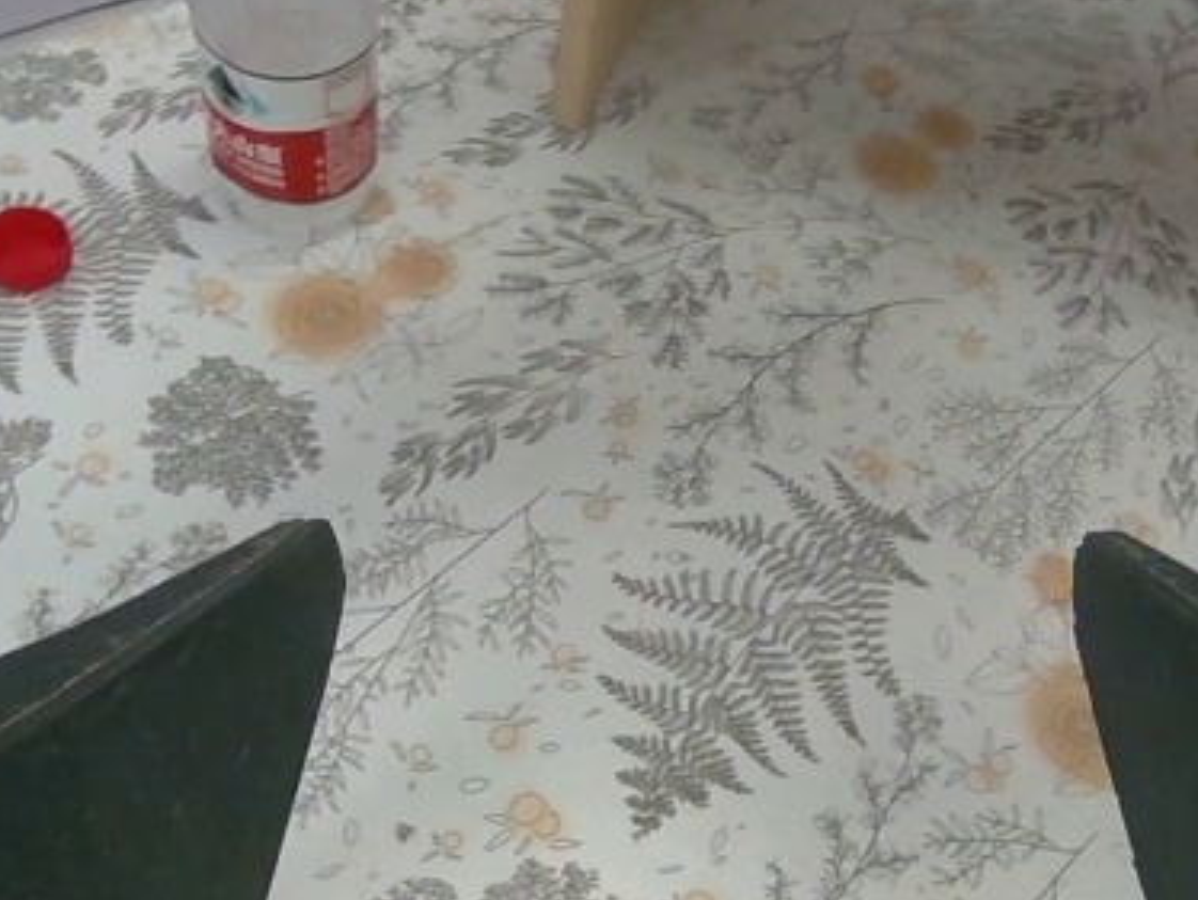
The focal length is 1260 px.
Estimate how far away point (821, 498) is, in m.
0.47
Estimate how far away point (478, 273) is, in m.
0.50
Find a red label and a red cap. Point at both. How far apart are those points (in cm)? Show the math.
Red label: at (315, 161), depth ≈ 45.3 cm
Red cap: at (24, 241), depth ≈ 45.1 cm
Difference across the image ≈ 11.0 cm
Depth difference = 45.3 − 45.1 = 0.2 cm
Total distance = √(difference across the image² + depth difference²) = √(11.0² + 0.2²) = 11.0 cm
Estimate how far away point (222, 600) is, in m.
0.12
